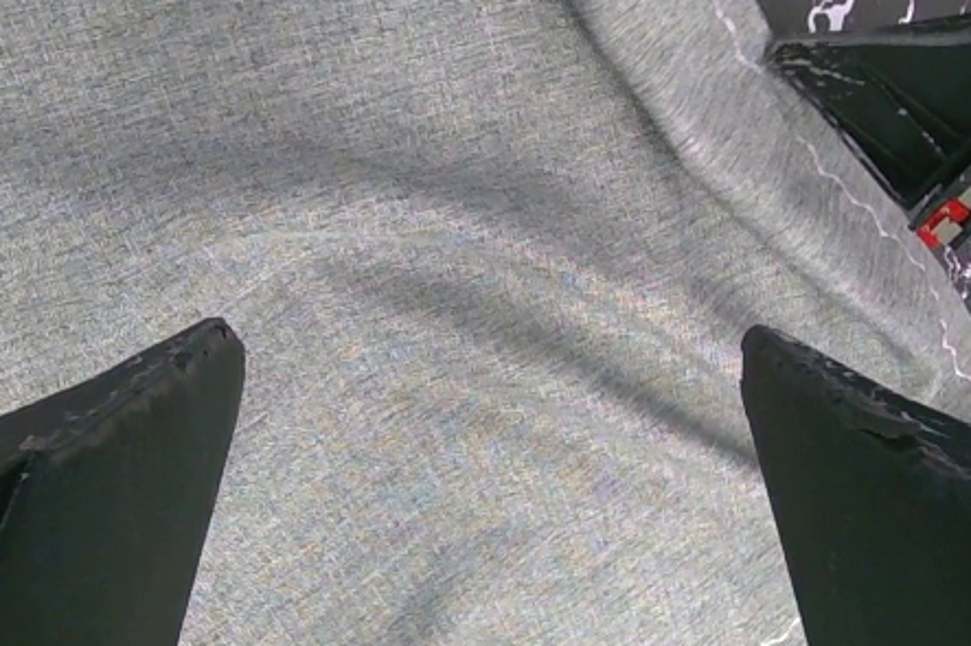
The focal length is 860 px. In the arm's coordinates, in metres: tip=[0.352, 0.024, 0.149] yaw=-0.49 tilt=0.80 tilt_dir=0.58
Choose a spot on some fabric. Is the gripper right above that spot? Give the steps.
Fabric: pixel (325, 22)
Going straight down, the gripper lands at: (309, 219)
Offset right in the image ≈ 0.006 m
Offset up in the image ≈ 0.060 m
Image right, in the arm's axes = (cos(yaw), sin(yaw)) = (cos(-0.49), sin(-0.49)) = (0.882, -0.471)
Image up, in the arm's axes = (-sin(yaw), cos(yaw)) = (0.471, 0.882)
Move = offset right × image right + offset up × image up = 0.006 × (0.882, -0.471) + 0.060 × (0.471, 0.882) = (0.034, 0.050) m
Target = tip + move = (0.352, 0.024) + (0.034, 0.050) = (0.386, 0.074) m
Distance to move = √(0.034² + 0.050²) = 0.060 m
Lined up (within 0.02 m)? 0.060 ≥ 0.02, so no
